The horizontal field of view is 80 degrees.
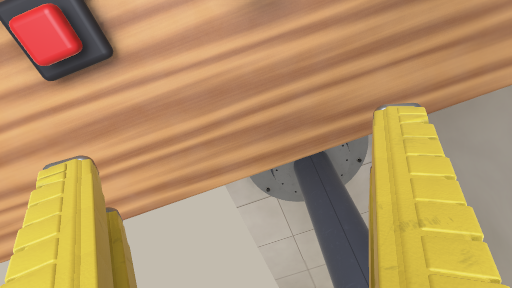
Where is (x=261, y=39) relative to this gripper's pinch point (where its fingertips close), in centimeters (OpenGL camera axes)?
(1.5, 15.3, -26.8)

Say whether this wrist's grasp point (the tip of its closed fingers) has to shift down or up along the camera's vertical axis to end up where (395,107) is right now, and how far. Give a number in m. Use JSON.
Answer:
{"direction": "up", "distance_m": 0.027}

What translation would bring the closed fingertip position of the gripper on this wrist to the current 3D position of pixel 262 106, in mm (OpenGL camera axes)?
(17, 68, -316)

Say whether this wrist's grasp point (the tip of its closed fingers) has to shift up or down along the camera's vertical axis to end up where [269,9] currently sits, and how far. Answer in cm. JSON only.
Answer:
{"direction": "up", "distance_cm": 18.5}

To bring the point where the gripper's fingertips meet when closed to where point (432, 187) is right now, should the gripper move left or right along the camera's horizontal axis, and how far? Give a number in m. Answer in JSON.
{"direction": "right", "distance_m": 0.056}

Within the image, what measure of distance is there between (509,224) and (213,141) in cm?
96.7

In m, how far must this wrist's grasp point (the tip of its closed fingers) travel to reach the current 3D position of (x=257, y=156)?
0.360

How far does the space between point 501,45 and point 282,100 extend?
1.074 feet

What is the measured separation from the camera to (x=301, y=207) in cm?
153.0

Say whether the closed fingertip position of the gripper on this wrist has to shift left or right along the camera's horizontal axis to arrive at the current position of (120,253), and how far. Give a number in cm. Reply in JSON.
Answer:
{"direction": "left", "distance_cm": 4.6}

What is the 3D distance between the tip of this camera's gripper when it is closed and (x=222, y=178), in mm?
382

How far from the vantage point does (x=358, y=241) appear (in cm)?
79.4

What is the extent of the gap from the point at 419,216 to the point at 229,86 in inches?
15.28

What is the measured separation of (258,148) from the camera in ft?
1.635

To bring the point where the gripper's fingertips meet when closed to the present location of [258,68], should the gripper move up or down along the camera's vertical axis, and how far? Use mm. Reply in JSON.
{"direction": "up", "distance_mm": 118}

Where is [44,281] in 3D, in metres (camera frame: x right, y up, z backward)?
(-0.052, -0.034, -0.075)

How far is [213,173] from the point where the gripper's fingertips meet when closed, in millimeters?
376

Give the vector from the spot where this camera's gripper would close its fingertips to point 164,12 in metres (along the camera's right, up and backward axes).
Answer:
(-0.108, 0.178, -0.241)

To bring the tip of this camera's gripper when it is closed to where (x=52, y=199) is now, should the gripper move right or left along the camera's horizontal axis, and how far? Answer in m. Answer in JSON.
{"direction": "left", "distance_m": 0.063}

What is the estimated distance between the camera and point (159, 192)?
52.5 centimetres
